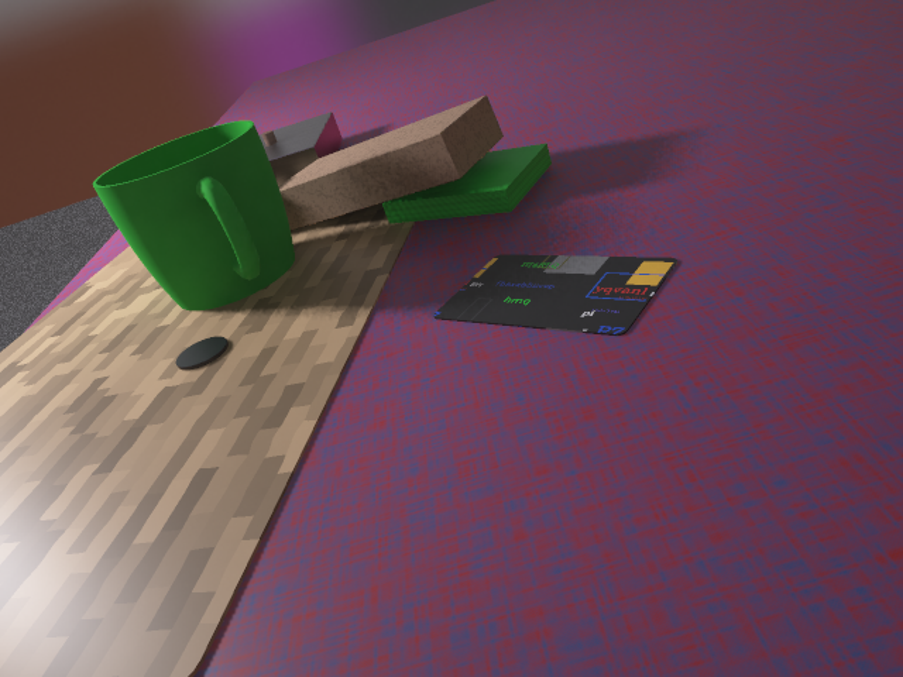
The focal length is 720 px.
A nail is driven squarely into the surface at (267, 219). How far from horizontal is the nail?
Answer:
7°.
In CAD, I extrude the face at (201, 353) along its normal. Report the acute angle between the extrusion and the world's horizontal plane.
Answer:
89°.
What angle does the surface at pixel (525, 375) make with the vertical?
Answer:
90°.
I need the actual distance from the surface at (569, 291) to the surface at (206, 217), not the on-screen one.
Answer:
18 cm.
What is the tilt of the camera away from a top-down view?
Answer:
61°.
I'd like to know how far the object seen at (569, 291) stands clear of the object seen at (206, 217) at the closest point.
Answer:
10 cm.
